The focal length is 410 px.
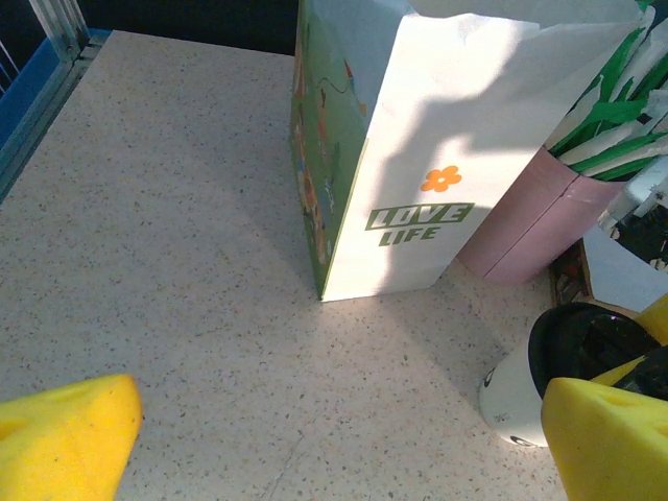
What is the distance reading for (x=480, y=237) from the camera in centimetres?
37.4

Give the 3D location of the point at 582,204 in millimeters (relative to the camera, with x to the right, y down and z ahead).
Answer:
(180, -33, 292)

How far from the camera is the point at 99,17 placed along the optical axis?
0.548 m

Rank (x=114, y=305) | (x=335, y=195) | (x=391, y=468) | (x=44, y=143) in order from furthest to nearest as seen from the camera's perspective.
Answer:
(x=44, y=143) → (x=114, y=305) → (x=391, y=468) → (x=335, y=195)

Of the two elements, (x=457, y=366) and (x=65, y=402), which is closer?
(x=65, y=402)

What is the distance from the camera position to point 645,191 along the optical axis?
0.156 metres

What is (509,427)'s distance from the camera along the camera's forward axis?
0.970 ft

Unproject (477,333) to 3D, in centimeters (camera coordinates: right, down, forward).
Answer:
(13.2, 7.7, 37.3)

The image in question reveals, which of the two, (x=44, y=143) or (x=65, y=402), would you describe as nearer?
(x=65, y=402)

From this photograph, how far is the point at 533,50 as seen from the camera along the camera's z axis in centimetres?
16.8

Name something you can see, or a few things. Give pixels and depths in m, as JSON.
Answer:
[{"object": "lid", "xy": [580, 344], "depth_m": 0.233}, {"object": "cup", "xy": [510, 402], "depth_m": 0.281}, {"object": "bag", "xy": [419, 157], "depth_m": 0.221}]

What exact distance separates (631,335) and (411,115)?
18.9 centimetres

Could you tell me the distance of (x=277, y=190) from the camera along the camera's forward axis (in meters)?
0.432

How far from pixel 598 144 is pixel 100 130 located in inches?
18.53

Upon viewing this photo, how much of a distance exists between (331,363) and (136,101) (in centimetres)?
38.0

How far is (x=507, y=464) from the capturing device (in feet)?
1.038

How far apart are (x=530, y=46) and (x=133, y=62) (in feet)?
1.667

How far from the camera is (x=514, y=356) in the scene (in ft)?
0.940
